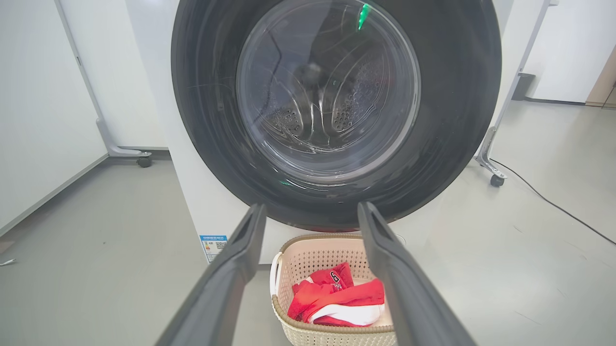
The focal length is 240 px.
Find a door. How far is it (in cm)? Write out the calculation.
Pixel: (453, 95)
Edge pixels: (180, 116), (491, 116)
Size in pixels = 491 - 180 = 311 px
Actual size ≈ 45.3 cm
Depth = focal length * actual size / size in pixels = 240 * 45.3 / 311 = 35.0 cm
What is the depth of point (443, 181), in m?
0.374
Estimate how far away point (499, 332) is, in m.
0.489
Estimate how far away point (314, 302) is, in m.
0.426
